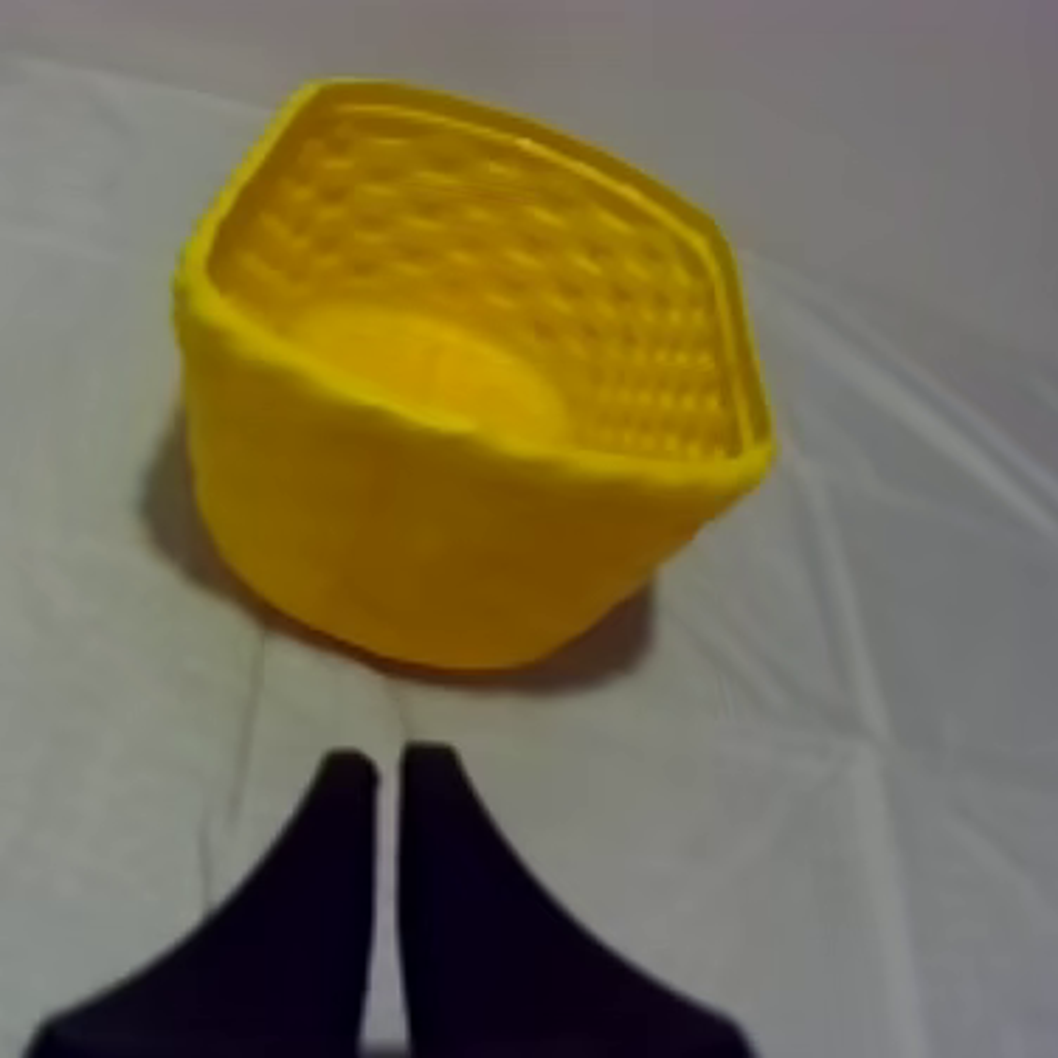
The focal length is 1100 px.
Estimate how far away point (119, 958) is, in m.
0.253
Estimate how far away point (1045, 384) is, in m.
0.668
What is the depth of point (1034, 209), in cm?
62.2
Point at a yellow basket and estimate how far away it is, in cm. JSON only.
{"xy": [488, 479], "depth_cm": 27.2}
